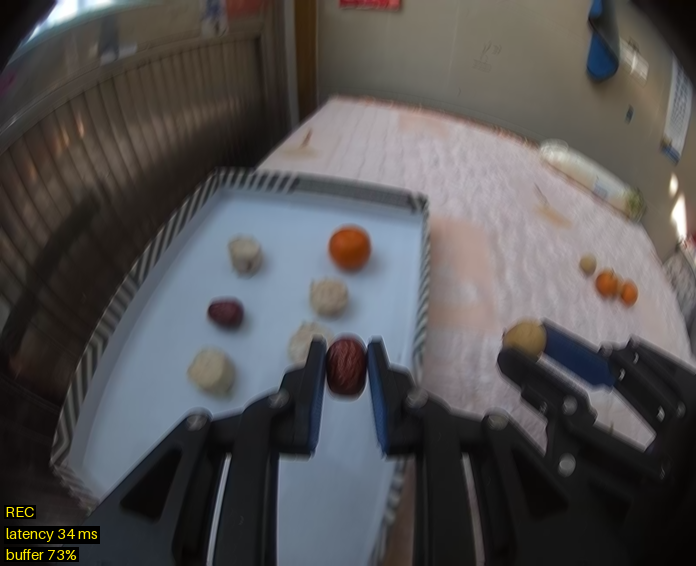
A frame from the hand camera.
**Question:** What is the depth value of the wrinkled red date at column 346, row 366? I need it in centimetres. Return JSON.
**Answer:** {"value_cm": 11.0}

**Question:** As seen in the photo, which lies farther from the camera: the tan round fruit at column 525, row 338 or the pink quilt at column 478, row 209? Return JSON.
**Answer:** {"value": "pink quilt"}

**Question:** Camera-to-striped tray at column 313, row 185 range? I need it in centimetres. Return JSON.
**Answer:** {"value_cm": 24.5}

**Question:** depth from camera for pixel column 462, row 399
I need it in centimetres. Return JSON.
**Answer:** {"value_cm": 15.9}

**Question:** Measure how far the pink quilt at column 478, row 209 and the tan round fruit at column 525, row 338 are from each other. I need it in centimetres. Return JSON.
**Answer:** {"value_cm": 22.1}

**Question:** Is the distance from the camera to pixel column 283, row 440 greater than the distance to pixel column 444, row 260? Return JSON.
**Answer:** {"value": false}

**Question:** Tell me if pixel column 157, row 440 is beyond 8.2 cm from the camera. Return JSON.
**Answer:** {"value": true}

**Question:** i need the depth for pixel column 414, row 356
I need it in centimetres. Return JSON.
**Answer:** {"value_cm": 15.5}

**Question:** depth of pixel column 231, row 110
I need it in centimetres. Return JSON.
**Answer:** {"value_cm": 40.9}

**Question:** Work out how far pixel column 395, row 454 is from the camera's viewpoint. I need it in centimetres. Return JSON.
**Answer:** {"value_cm": 6.6}

